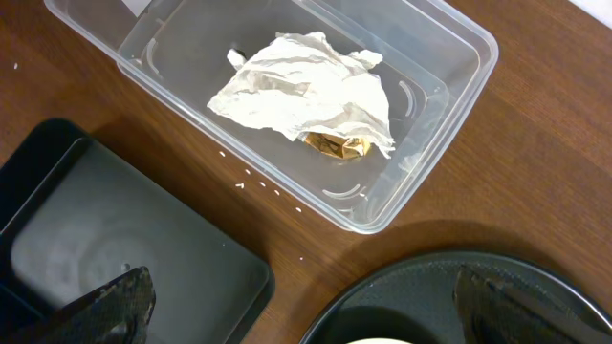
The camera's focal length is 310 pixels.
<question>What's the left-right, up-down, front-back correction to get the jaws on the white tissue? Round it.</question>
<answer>left by 0 cm, then up by 1 cm, then forward by 23 cm</answer>
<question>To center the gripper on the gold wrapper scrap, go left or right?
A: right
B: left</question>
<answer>A: right</answer>
